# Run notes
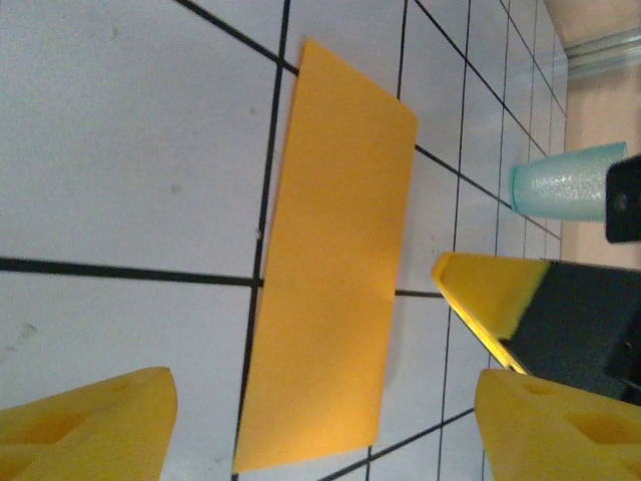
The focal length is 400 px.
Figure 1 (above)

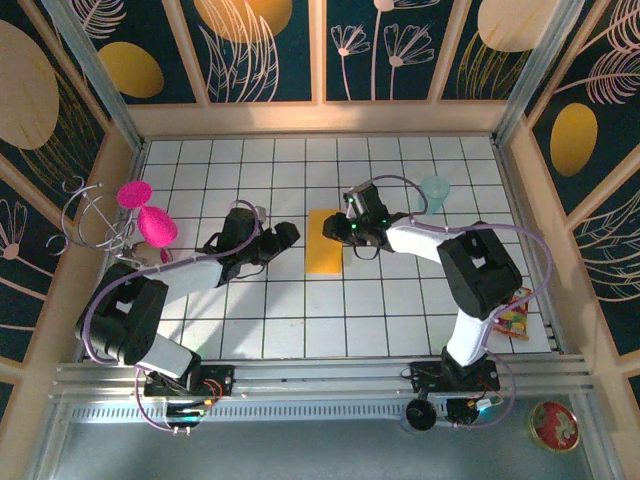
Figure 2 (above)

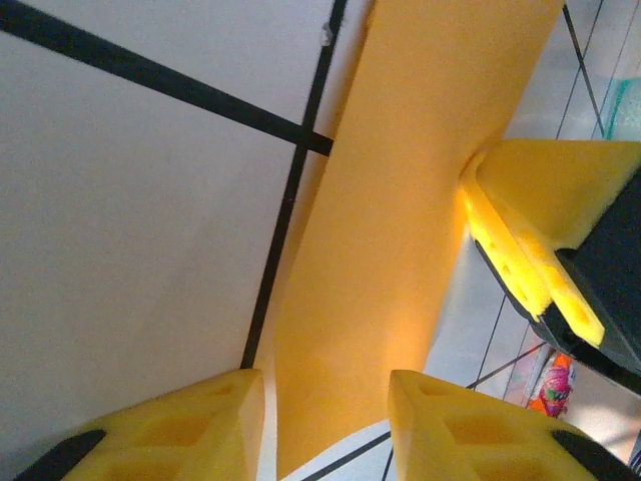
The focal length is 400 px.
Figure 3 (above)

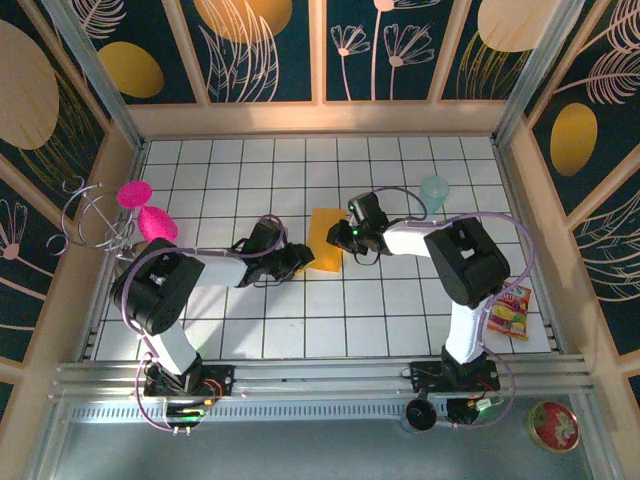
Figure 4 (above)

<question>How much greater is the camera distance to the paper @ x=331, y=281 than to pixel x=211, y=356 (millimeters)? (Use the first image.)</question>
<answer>approx. 52 mm</answer>
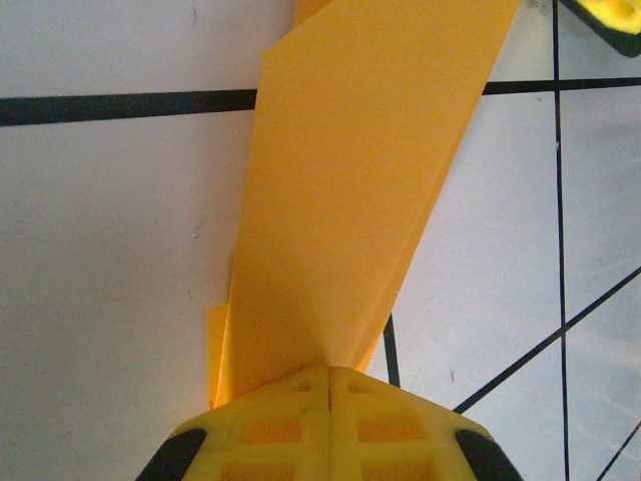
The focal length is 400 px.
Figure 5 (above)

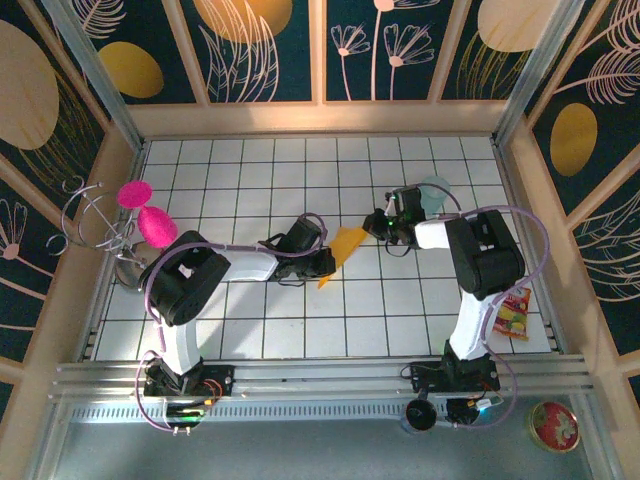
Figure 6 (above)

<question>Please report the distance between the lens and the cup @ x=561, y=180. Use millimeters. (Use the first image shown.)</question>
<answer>approx. 383 mm</answer>
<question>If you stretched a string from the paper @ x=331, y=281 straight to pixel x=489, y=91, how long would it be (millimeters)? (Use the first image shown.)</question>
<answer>approx. 283 mm</answer>
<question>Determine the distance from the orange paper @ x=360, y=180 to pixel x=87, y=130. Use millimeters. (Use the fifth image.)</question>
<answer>approx. 55 mm</answer>
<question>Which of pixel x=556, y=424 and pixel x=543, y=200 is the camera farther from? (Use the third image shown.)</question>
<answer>pixel x=543, y=200</answer>
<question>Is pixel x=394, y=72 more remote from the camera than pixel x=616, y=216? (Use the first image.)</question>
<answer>yes</answer>
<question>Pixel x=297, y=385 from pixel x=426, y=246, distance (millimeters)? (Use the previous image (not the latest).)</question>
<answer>approx. 55 mm</answer>
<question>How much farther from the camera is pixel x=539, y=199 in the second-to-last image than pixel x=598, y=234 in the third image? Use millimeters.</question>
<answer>50 mm</answer>
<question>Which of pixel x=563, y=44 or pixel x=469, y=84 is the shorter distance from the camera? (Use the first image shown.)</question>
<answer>pixel x=469, y=84</answer>
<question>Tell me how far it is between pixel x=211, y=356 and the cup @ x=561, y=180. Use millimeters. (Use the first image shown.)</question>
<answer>approx. 376 mm</answer>
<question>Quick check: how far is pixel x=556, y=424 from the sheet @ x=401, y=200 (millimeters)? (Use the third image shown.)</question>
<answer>approx. 68 mm</answer>
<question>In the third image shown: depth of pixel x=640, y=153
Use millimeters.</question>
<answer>approx. 97 mm</answer>
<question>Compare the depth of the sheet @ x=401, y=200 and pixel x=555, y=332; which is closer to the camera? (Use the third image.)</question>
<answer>the sheet @ x=401, y=200</answer>
